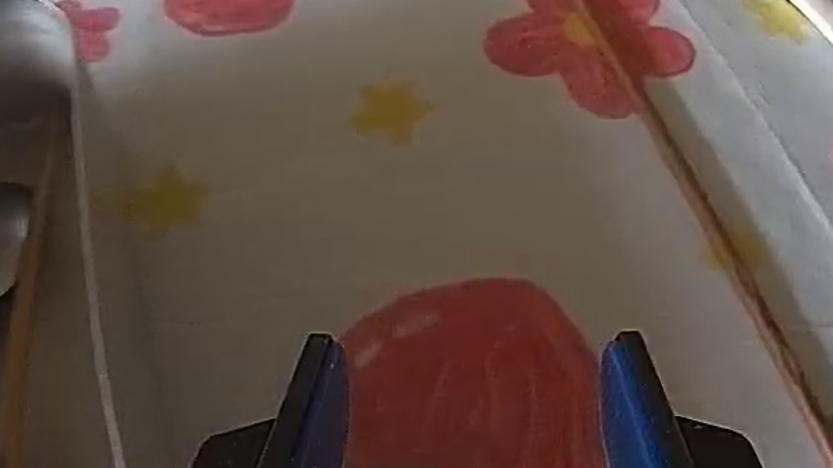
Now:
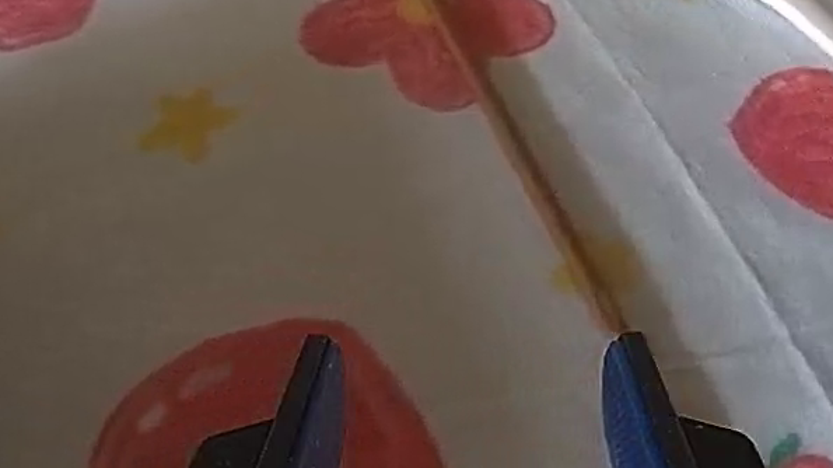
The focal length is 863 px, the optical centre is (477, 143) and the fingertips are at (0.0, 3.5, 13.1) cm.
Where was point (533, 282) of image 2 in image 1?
[686, 259]
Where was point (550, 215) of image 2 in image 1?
[699, 206]
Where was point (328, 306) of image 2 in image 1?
[518, 270]
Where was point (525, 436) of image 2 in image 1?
[683, 380]
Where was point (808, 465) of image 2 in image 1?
out of view
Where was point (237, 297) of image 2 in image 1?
[438, 259]
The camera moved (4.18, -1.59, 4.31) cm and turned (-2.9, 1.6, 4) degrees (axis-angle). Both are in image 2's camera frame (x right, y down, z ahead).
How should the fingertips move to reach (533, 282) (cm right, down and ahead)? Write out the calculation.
Match in image 1: (686, 259)
Lens distortion: small
With the camera's turn undone = (686, 259) rotated by (2.9, -1.6, -4) degrees = (666, 200)
Disparity in x = 666 - 533 = 133 px
Pixels from centre = 666 - 477 = 189 px
Depth = (focal length * move right - pixels from centre * move ahead) / disparity = (863 * 4.18 - 189 * 4.31) / 133 = (3607.34 - 814.59) / 133 = 2792.75 / 133 = 21.0 cm
Right of the camera = (x - centre x) * depth / focal length = (533 - 477) * 21.0 / 863 = 1.4 cm
Down from the camera = (y - centre y) * depth / focal length = (282 - 143) * 21.0 / 863 = 3.4 cm
From the fingertips = (right, down, depth) - fingertips = (1.4, 3.4, 21.0) - (0.0, 3.5, 13.1) = (1.4, -0.1, 7.9) cm
Between the fingers? no
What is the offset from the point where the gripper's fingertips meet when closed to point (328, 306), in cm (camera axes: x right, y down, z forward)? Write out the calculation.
Match in image 1: (518, 270)
Lens distortion: small
With the camera's turn undone = (518, 270) rotated by (2.9, -1.6, -4) degrees = (501, 223)
Disparity in x = 501 - 328 = 173 px
Pixels from centre = 501 - 477 = 24 px
Depth = (focal length * move right - pixels from centre * move ahead) / disparity = (863 * 4.18 - 24 * 4.31) / 173 = (3607.34 - 103.44) / 173 = 3503.9 / 173 = 20.3 cm
Right of the camera = (x - centre x) * depth / focal length = (328 - 477) * 20.3 / 863 = -3.5 cm
Down from the camera = (y - centre y) * depth / focal length = (306 - 143) * 20.3 / 863 = 3.8 cm
From the fingertips = (right, down, depth) - fingertips = (-3.5, 3.8, 20.3) - (0.0, 3.5, 13.1) = (-3.5, 0.3, 7.2) cm
Between the fingers? no
